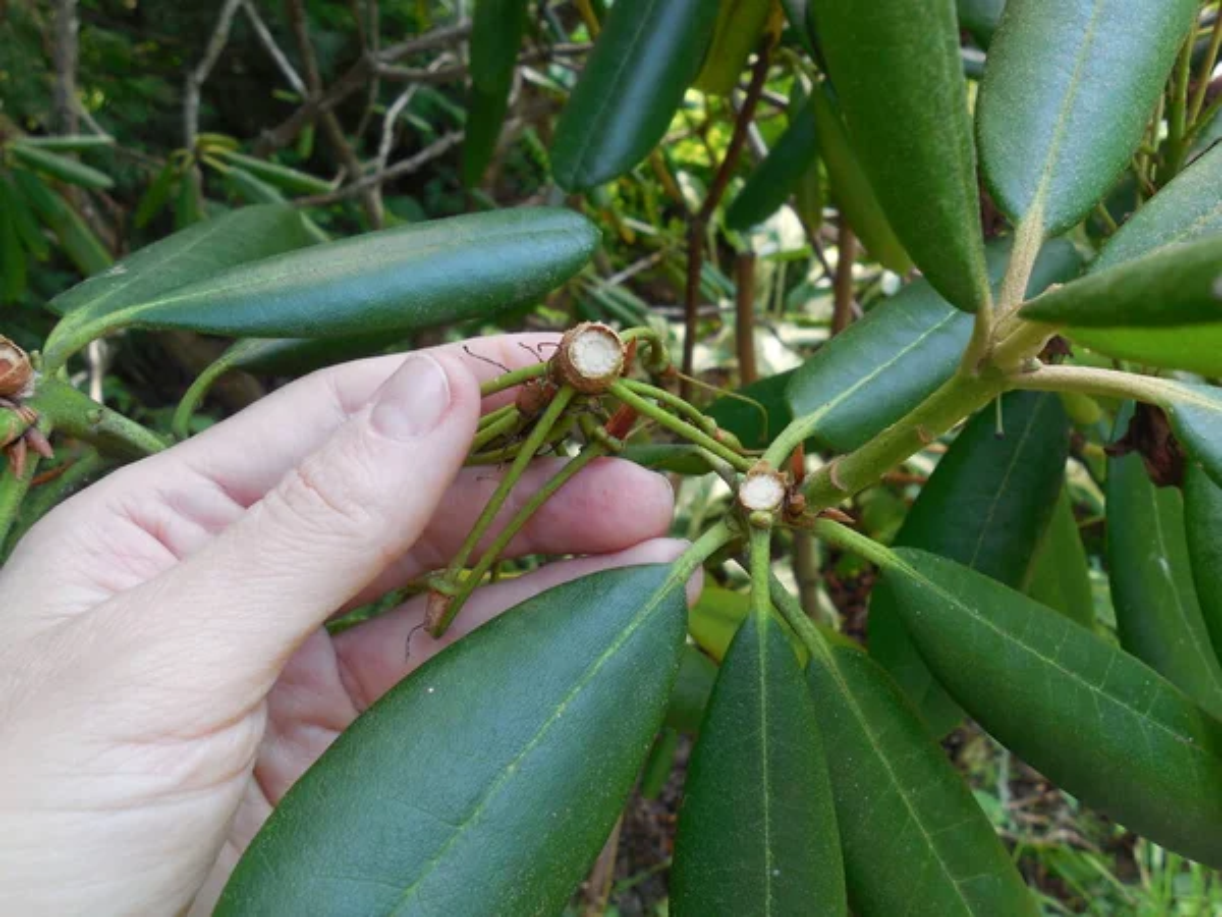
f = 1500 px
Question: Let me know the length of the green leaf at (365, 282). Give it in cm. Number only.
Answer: 10.2

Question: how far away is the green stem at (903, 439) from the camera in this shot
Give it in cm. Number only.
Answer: 24.7

